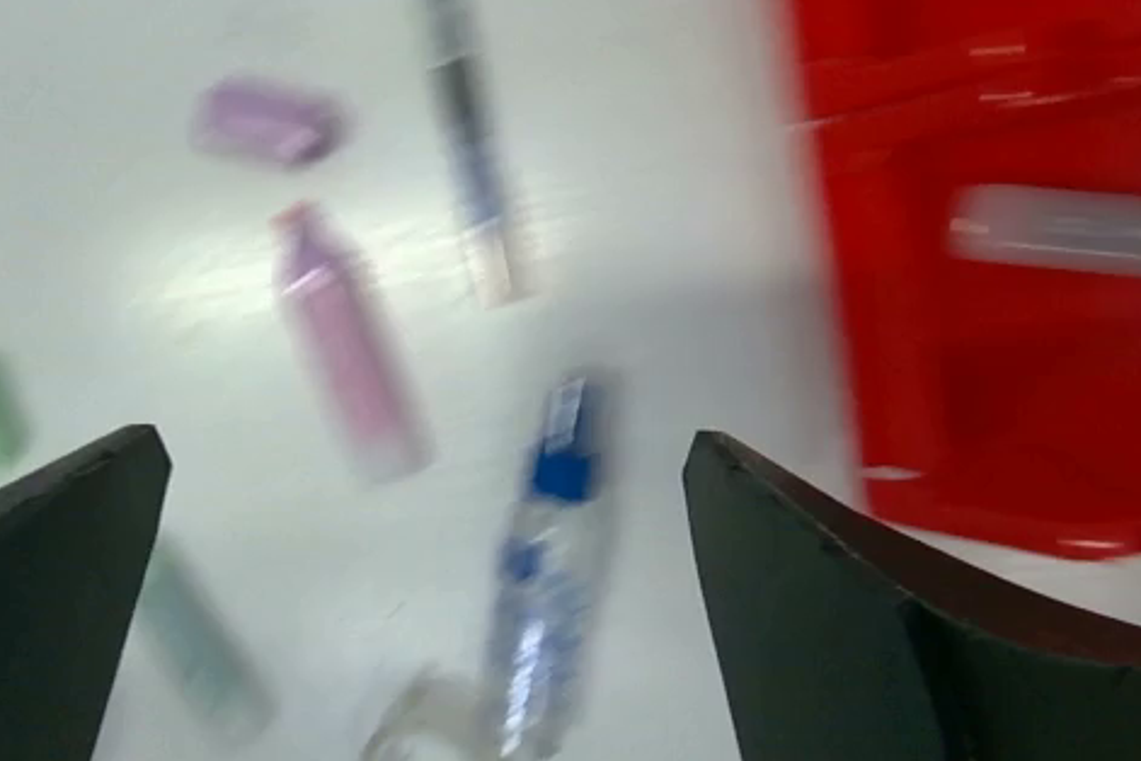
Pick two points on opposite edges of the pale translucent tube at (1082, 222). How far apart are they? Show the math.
Physical size ≈ 2.3 cm
Edges: (1078, 269), (1085, 192)
Size in the image = sqrt((1085 - 1078)^2 + (269 - 192)^2) = 77 px
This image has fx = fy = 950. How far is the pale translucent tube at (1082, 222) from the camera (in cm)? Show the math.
Distance = focal length * physical size / size in the image = 950 * 2.3 / 77 = 28.4 cm
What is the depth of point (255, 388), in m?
0.354
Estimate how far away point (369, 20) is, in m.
0.331
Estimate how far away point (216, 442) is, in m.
0.360
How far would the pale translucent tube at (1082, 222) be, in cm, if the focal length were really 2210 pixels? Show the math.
Distance = focal length * physical size / size in the image = 2210 * 2.3 / 77 = 66.0 cm
